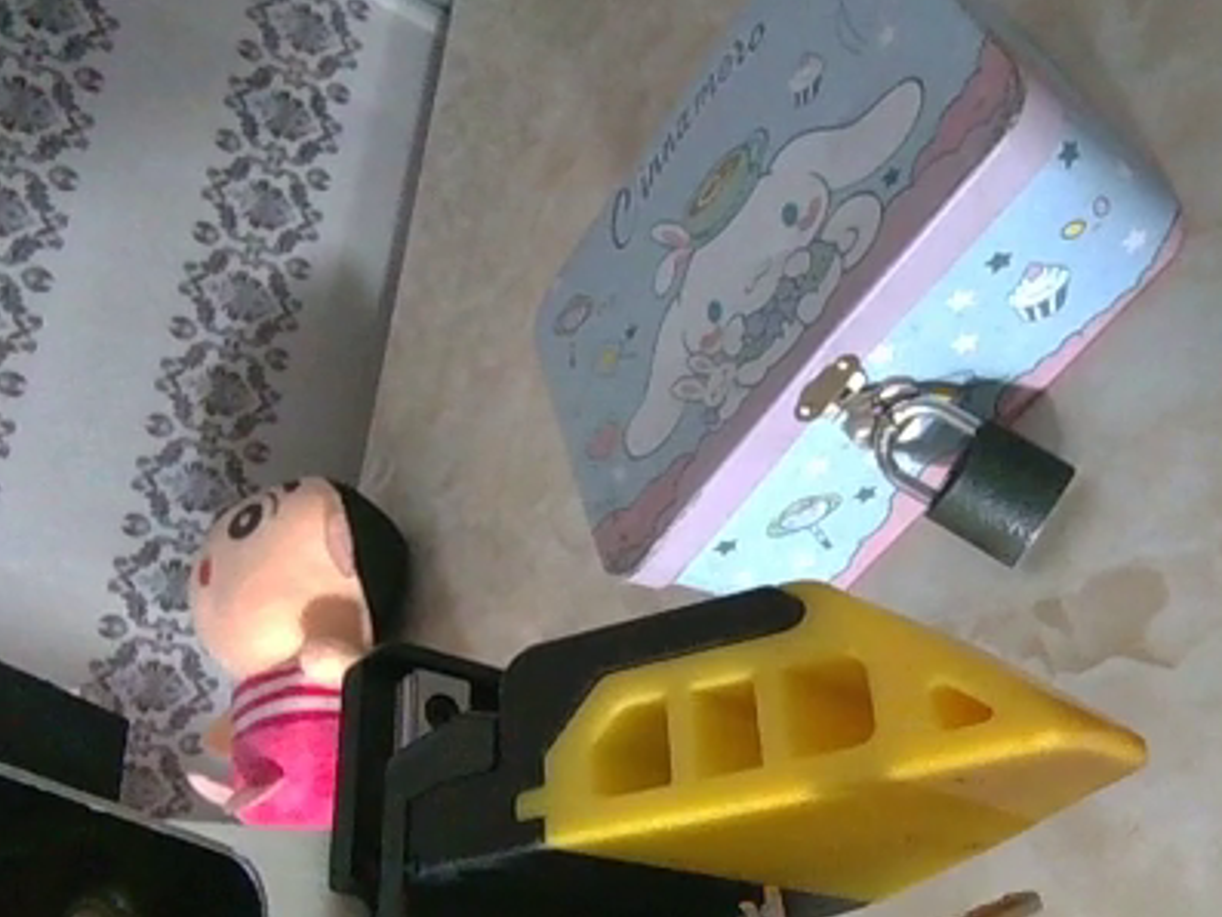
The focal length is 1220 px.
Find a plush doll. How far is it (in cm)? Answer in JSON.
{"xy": [300, 570], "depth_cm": 56.7}
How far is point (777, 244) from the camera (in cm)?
32.2
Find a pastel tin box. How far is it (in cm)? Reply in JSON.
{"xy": [875, 183], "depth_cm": 29.7}
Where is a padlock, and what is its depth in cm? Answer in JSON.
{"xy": [1004, 484], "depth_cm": 31.8}
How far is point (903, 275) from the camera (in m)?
0.29
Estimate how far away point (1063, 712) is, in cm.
11.9
